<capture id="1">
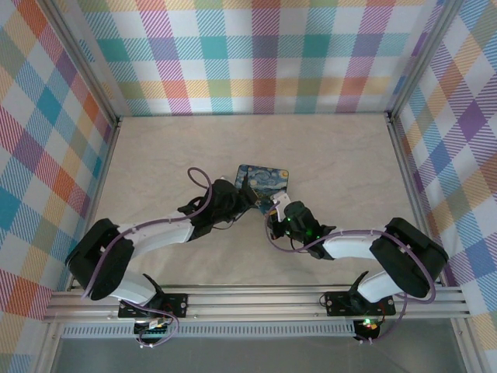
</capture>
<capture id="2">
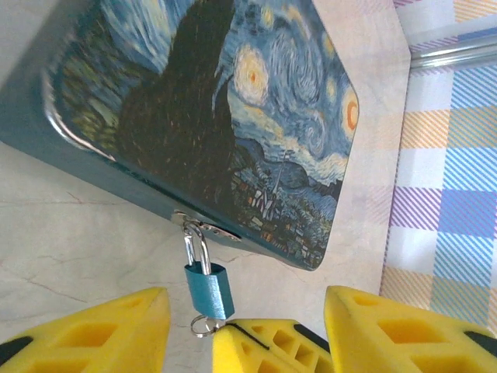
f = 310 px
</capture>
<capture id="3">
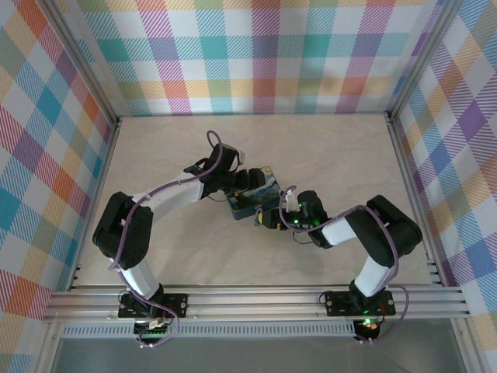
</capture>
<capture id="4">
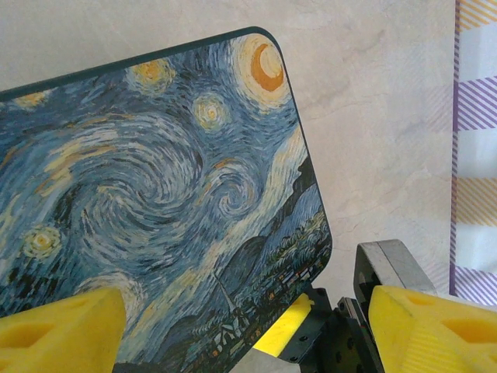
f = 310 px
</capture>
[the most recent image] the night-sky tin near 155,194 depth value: 105 millimeters
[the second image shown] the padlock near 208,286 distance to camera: 143 millimeters
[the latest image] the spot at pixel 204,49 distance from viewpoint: 113 millimeters
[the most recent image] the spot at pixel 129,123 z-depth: 97 millimeters
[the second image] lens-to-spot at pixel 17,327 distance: 131 millimeters
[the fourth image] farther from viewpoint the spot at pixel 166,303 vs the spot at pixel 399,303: The spot at pixel 166,303
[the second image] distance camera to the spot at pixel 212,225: 128 millimeters
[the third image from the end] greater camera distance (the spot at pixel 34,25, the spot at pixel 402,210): The spot at pixel 402,210
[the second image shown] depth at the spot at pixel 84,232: 151 millimeters
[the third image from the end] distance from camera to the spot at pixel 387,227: 586 millimeters
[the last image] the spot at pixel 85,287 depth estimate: 92 millimeters
